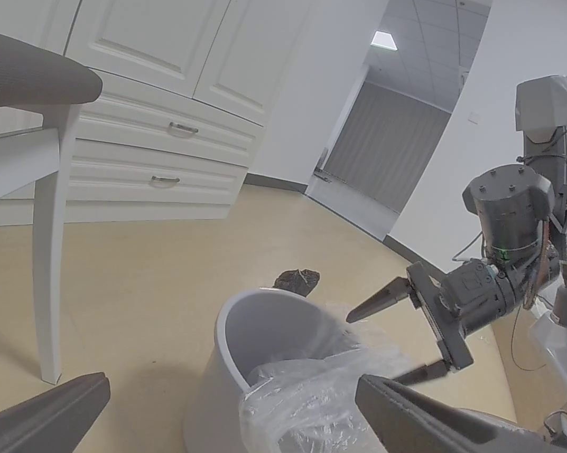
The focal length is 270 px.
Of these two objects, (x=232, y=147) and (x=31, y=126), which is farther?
(x=232, y=147)

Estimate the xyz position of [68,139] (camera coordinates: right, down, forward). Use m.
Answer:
(-0.187, -0.083, 0.192)

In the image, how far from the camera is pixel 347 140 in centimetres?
616.4

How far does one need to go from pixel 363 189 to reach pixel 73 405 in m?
6.217

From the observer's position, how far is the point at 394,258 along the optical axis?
208.8cm

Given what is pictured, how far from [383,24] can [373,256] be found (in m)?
4.053

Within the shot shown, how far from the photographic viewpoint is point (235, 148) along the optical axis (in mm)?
1036

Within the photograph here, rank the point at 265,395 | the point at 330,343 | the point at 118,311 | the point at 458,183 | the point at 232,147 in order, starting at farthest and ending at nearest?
the point at 458,183 → the point at 232,147 → the point at 118,311 → the point at 330,343 → the point at 265,395

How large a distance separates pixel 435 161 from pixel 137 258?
7.404 ft

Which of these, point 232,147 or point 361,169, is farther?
point 361,169

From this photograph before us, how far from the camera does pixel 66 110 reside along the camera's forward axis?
175 mm

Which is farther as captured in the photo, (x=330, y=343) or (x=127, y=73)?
(x=127, y=73)

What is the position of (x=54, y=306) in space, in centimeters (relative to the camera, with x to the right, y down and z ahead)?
(-27.3, 9.5, 24.9)

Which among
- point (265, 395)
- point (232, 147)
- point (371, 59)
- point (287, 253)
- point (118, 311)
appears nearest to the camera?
point (265, 395)

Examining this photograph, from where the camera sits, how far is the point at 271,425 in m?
0.191

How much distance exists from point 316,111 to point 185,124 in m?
1.753

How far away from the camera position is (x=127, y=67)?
571 mm

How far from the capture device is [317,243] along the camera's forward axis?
1528 millimetres

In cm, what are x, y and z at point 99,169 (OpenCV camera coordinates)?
(-50.8, -17.0, 65.5)

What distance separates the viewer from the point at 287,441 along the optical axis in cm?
19.3

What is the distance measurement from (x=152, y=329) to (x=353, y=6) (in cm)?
268.6

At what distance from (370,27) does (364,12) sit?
20.5cm

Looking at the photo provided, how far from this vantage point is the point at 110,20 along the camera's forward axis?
0.476 m
